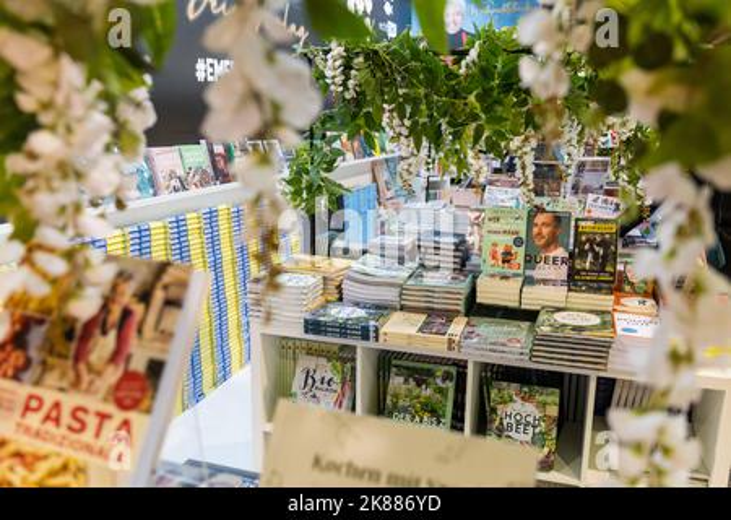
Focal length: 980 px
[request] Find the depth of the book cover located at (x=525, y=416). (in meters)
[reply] 2.72 metres
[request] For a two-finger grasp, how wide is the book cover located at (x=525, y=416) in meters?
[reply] 0.19 metres
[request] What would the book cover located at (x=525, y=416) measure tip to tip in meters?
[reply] 0.27 metres
